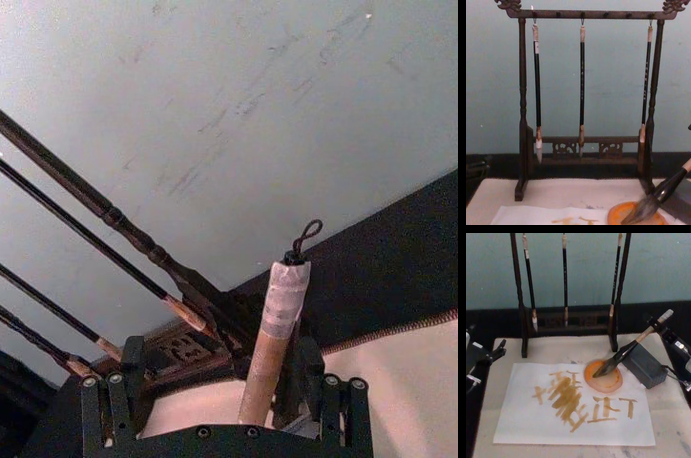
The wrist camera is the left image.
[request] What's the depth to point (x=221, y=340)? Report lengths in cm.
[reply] approximately 27 cm
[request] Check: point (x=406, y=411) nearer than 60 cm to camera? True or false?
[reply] true
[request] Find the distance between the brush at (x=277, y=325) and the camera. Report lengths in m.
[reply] approximately 0.16 m
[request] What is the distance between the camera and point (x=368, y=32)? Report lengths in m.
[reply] approximately 0.30 m
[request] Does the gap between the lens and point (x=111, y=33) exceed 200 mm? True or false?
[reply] true
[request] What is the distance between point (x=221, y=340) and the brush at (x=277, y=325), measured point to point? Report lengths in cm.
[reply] approximately 12 cm
